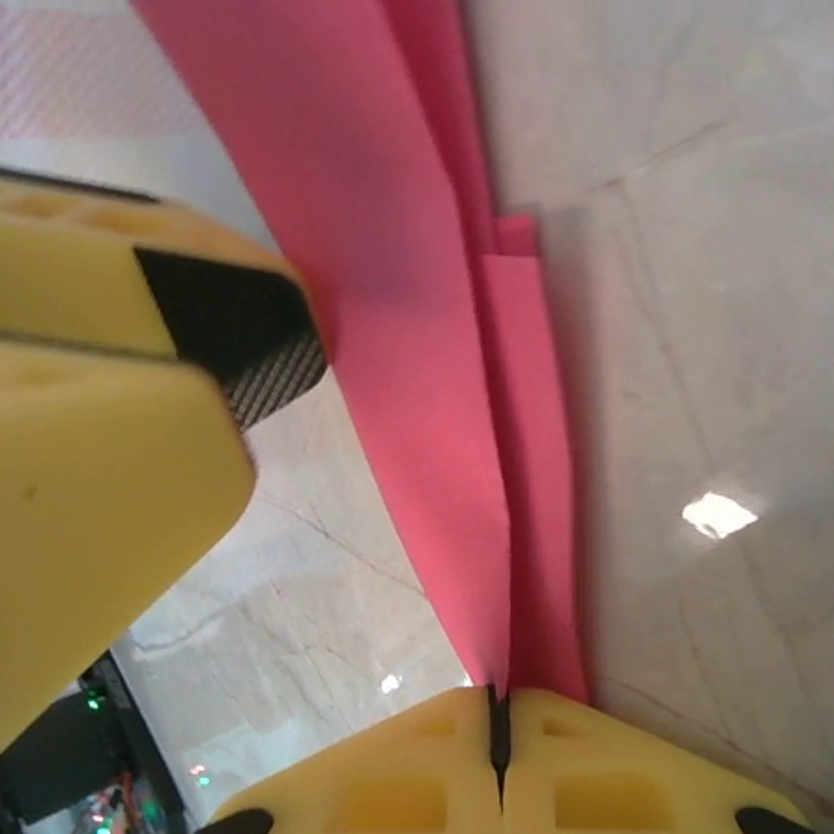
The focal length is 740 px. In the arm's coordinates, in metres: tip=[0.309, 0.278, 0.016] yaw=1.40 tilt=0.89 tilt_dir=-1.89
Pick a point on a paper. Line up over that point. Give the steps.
Paper: pixel (339, 103)
Spot straight below the gripper: (538, 707)
Gap right in the picture ≈ -0.029 m
Gap up in the picture ≈ 0.074 m
Picture right, in the arm's axes = (cos(yaw), sin(yaw)) = (cos(1.40), sin(1.40)) = (0.170, 0.985)
Picture up, in the arm's axes = (-sin(yaw), cos(yaw)) = (-0.985, 0.170)
Move = gap right · picture right + gap up · picture up = -0.029 · (0.170, 0.985) + 0.074 · (-0.985, 0.170) = (-0.078, -0.016) m
Goal = tip + move = (0.309, 0.278) + (-0.078, -0.016) = (0.231, 0.262) m
Length of the move = √((-0.078)² + (-0.016)²) = 0.080 m
Lined up to begin with (within 0.02 m)? 0.080 ≥ 0.02, so no
